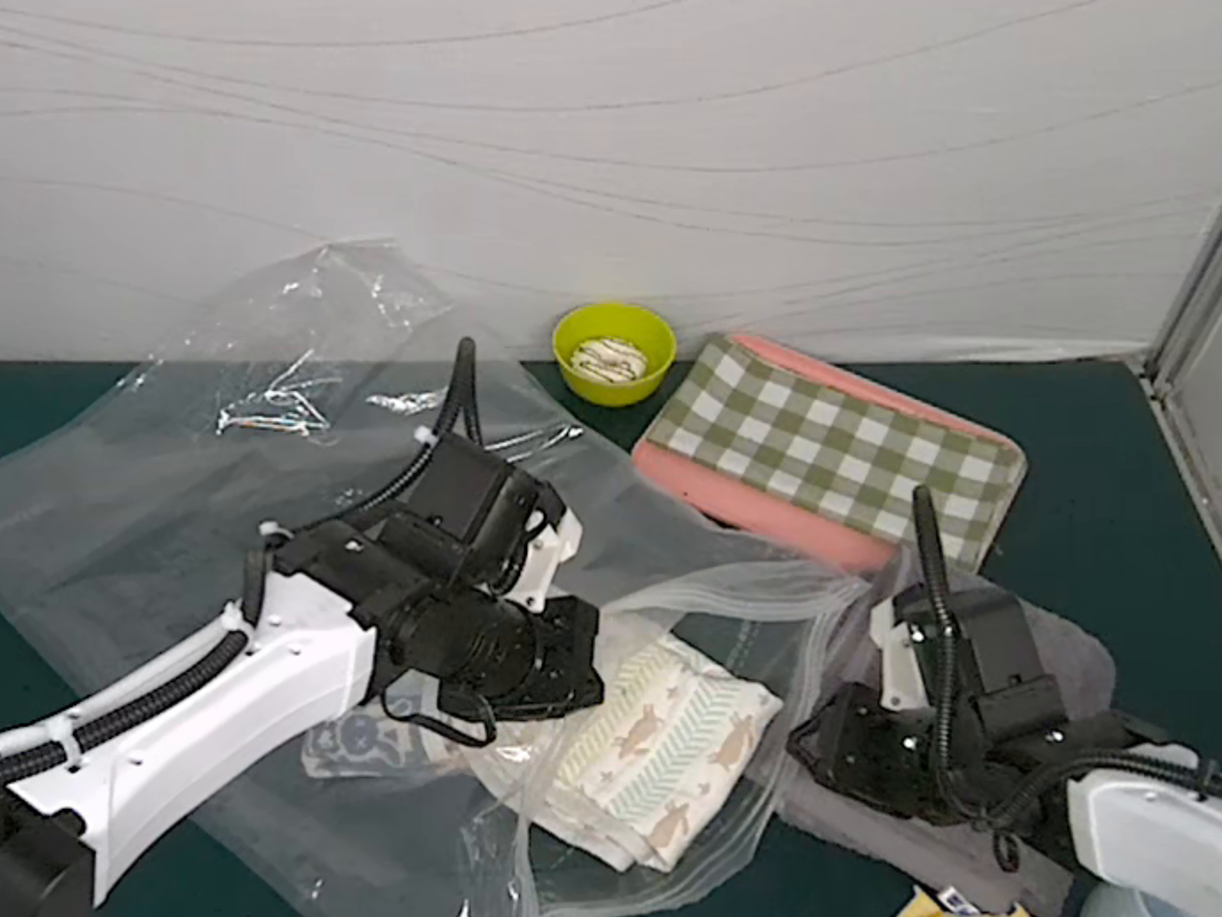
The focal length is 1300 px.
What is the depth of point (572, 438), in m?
1.117
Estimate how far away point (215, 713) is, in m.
0.535
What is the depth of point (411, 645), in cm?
62.9
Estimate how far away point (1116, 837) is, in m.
0.618
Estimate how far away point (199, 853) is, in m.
0.914
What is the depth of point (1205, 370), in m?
1.248
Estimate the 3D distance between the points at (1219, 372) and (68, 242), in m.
1.070
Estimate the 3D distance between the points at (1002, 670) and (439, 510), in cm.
32.3
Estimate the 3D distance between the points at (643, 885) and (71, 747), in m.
0.522
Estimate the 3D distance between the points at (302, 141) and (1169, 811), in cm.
79.3
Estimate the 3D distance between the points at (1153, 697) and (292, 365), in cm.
77.0
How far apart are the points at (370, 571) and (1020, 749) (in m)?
0.349
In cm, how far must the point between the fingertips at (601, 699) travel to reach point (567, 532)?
11.4
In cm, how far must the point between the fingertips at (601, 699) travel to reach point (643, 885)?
15.3
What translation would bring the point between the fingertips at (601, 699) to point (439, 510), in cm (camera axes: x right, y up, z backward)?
-9.7, 12.6, 16.1
